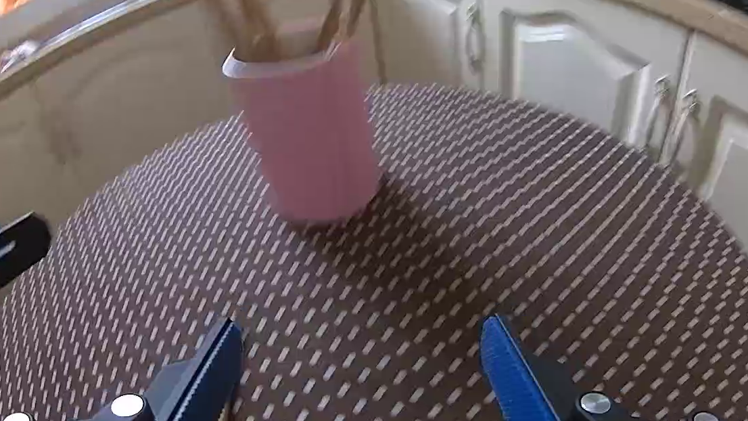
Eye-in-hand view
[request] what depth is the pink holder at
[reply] about 8.8 inches
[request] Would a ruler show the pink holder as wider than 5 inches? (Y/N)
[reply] N
